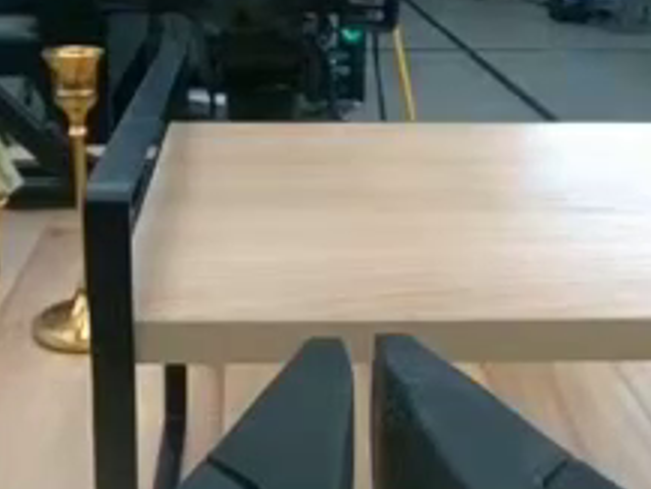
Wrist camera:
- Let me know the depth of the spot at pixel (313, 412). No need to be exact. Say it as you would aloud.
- Eight centimetres
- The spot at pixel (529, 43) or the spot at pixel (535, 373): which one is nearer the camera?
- The spot at pixel (535, 373)
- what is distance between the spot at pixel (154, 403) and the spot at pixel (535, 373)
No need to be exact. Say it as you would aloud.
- Twenty centimetres
